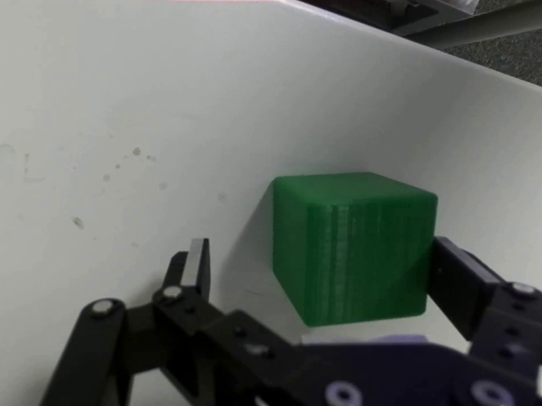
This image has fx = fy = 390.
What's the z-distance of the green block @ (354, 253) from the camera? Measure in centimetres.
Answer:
~14.8 centimetres.
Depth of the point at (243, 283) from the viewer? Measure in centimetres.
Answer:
~19.1 centimetres.
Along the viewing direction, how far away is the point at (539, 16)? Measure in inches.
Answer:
~20.9 inches.
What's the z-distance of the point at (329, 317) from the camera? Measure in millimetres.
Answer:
~152 millimetres.
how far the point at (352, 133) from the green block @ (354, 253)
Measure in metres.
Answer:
~0.065 metres.
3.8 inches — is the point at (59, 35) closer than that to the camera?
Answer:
No.
